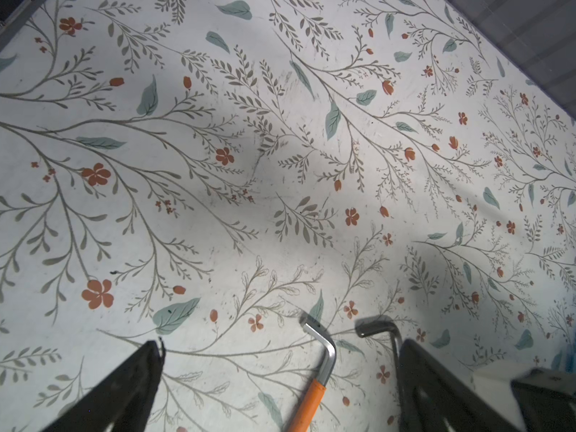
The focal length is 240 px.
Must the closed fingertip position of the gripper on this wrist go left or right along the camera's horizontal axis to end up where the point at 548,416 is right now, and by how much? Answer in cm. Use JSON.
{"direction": "right", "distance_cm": 13.5}

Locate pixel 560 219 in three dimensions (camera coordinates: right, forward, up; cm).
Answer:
(38.7, 36.0, -0.5)

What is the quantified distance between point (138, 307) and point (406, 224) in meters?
0.25

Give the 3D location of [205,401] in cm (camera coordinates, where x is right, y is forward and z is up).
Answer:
(-5.9, 17.0, -12.3)

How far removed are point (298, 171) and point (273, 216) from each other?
47 millimetres

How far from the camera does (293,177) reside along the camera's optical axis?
220 millimetres

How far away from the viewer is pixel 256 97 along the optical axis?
218 millimetres

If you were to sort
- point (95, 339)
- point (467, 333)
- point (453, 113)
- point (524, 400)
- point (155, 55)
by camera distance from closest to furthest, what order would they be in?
point (524, 400), point (95, 339), point (155, 55), point (467, 333), point (453, 113)

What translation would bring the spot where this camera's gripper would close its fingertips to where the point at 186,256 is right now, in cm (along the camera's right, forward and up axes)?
(-7.2, 8.5, 2.2)

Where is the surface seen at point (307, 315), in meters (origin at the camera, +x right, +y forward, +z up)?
(0.016, 0.206, -0.078)

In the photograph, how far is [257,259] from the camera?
19.8 centimetres

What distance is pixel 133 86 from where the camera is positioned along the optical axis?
18.2cm

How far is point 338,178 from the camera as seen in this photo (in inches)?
9.34

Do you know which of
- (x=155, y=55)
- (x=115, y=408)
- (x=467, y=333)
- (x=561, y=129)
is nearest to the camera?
(x=115, y=408)

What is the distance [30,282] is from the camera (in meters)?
0.14

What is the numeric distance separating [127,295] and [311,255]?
0.14 m

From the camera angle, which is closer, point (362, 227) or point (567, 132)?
point (362, 227)

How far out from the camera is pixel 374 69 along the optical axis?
0.28 m

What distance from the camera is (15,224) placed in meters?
0.15

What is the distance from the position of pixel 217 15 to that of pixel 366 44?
0.16 meters

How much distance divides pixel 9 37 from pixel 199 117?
130 mm

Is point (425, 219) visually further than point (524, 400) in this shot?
Yes

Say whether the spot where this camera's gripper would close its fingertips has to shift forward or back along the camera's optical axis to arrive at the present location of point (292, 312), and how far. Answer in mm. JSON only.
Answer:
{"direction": "forward", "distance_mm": 108}

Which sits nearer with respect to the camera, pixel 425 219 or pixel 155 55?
pixel 155 55

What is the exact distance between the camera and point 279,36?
0.777 feet

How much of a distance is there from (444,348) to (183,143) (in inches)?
12.08

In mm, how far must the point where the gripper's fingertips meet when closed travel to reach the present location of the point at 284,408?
130
